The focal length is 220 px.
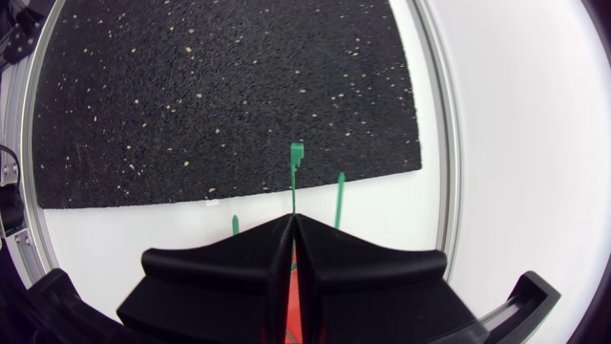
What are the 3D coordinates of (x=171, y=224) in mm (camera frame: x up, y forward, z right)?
(-69, 204, -138)

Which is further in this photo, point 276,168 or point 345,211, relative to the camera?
point 345,211

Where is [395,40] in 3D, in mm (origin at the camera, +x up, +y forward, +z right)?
(203, 297, 167)

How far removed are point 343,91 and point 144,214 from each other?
0.28 metres

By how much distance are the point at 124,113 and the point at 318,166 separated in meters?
0.23

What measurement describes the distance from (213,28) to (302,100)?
5.49 inches

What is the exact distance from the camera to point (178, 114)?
197 millimetres

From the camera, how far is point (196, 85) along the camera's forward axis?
0.20m

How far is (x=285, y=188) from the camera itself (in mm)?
238

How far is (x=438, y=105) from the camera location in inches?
13.51

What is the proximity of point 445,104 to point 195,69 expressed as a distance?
40.7 cm

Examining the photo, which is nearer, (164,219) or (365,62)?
(164,219)

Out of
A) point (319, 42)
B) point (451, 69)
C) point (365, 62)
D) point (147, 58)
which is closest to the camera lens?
point (147, 58)

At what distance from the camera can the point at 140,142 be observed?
18.4 centimetres

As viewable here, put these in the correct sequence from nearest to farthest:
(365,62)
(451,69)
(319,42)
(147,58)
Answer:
1. (147,58)
2. (319,42)
3. (365,62)
4. (451,69)

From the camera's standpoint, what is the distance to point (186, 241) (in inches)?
8.26

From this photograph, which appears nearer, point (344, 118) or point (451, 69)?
point (344, 118)

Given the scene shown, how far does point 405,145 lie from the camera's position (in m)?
0.30

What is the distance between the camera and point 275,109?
9.15 inches

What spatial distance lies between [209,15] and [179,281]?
10.70 inches

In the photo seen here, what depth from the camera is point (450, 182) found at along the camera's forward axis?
336 mm

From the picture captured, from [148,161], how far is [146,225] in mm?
73

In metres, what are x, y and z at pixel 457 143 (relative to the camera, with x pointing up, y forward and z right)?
(0.032, 0.322, 0.299)
